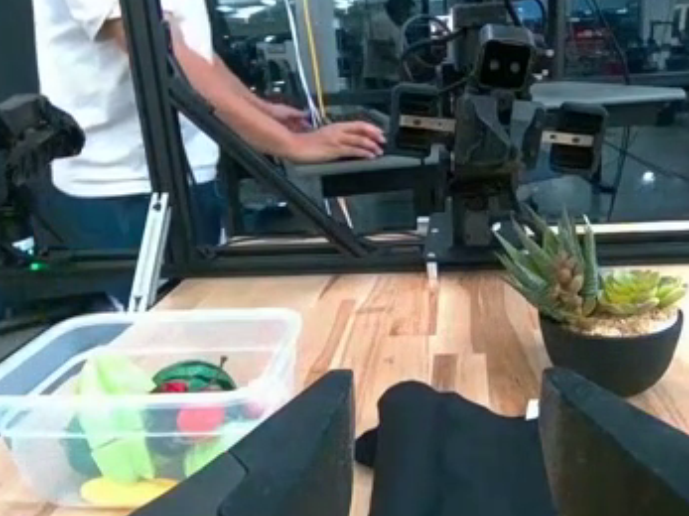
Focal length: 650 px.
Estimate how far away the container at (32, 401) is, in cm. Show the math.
Real span: about 16.6 cm
Edges: (0, 435), (294, 353)
Span in the image = sqrt((294 - 0)^2 + (435 - 353)^2) = 305 px
Distance = focal length * real span / span in the image = 650 * 16.6 / 305 = 35.4 cm
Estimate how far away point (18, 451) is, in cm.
35.9
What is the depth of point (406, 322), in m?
0.626
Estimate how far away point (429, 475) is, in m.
0.366
